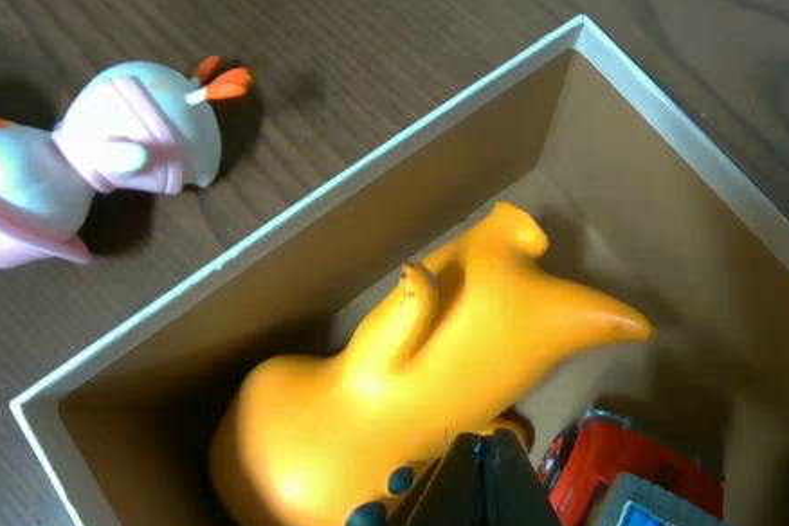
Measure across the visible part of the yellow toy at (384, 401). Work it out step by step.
Physical span ≈ 12.3 cm
Edge pixels: (231, 514), (554, 278)
Span in the image = sqrt((554 - 231)^2 + (514 - 278)^2) = 400 px
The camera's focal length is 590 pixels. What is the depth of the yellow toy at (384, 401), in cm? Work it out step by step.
Depth = focal length * physical span / span in the image = 590 * 12.3 / 400 = 18.1 cm
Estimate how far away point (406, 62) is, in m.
0.287
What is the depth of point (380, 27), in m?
0.292
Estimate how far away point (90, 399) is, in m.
0.154
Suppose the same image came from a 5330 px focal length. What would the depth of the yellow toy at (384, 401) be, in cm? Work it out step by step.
Depth = focal length * physical span / span in the image = 5330 * 12.3 / 400 = 163.9 cm
